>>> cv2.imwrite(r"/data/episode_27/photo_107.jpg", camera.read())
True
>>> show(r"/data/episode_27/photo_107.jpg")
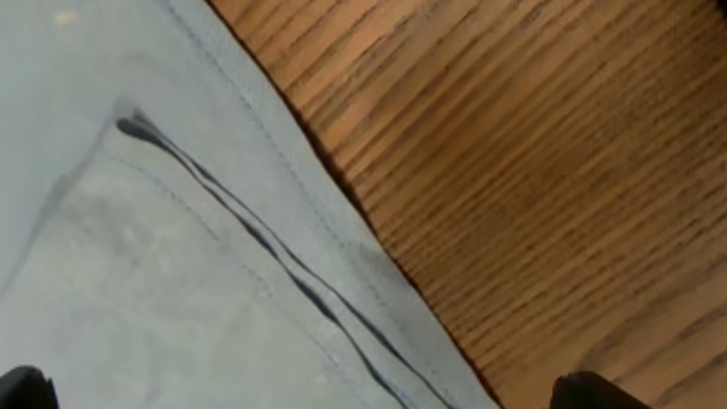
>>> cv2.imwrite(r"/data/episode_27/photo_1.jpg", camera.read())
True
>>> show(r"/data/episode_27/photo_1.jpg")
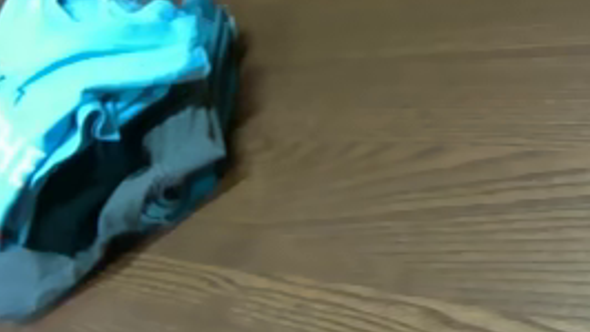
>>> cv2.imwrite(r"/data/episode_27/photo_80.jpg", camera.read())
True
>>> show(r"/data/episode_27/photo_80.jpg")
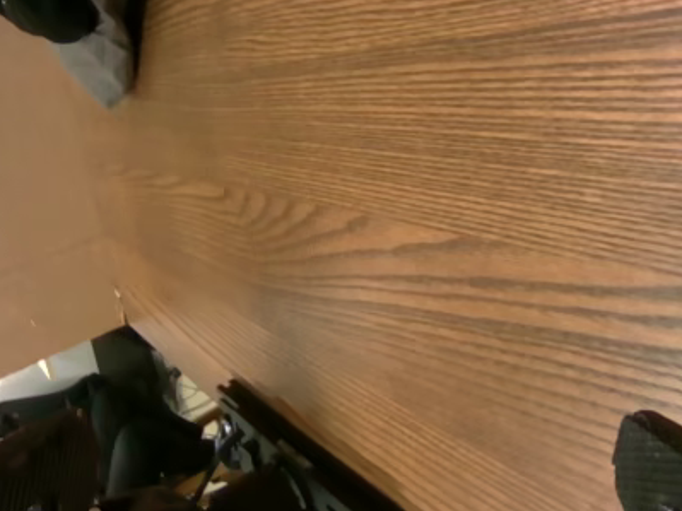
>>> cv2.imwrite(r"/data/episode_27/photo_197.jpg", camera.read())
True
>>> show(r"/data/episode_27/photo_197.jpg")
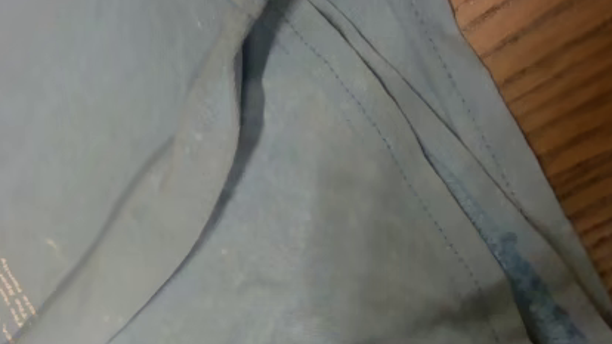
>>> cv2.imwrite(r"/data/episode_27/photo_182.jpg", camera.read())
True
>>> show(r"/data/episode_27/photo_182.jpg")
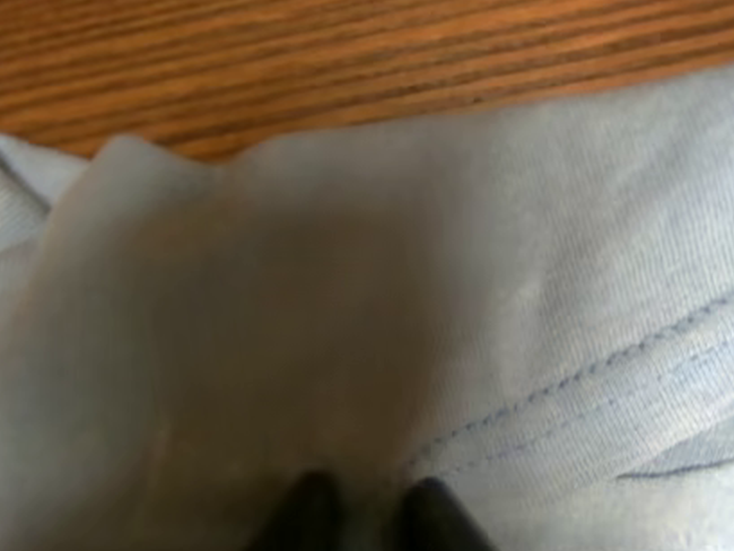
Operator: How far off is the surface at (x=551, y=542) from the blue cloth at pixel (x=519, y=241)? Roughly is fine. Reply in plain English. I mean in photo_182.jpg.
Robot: The distance of the blue cloth at pixel (x=519, y=241) from the surface at (x=551, y=542) is about 0.05 meters.
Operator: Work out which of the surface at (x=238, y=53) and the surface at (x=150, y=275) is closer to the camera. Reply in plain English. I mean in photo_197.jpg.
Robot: Measured from the camera, the closer of the surface at (x=238, y=53) and the surface at (x=150, y=275) is the surface at (x=238, y=53).
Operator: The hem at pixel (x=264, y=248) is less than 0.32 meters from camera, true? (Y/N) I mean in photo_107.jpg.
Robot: Y
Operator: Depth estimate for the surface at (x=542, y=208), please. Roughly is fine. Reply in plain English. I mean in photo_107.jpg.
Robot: Measured from the camera, the surface at (x=542, y=208) is 0.18 meters away.
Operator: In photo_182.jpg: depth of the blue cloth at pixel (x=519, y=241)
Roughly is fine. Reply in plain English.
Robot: The distance between the lens and the blue cloth at pixel (x=519, y=241) is 0.09 meters.
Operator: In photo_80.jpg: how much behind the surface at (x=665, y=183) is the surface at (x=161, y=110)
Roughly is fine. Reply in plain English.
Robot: Behind the surface at (x=665, y=183), at a greater camera distance, sits the surface at (x=161, y=110), by 0.35 meters.
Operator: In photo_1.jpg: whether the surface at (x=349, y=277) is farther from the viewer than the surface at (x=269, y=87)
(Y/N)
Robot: N
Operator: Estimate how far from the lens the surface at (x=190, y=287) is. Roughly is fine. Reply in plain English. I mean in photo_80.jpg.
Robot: The depth of the surface at (x=190, y=287) is 0.60 meters.
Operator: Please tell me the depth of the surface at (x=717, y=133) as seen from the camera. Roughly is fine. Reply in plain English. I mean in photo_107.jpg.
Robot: The surface at (x=717, y=133) lies at roughly 0.17 meters from the camera.
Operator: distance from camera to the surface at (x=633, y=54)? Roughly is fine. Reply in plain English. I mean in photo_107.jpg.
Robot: Relative to the camera, the surface at (x=633, y=54) sits at a depth of 0.16 meters.
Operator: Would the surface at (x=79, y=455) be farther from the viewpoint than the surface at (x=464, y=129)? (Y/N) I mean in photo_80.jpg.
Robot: N
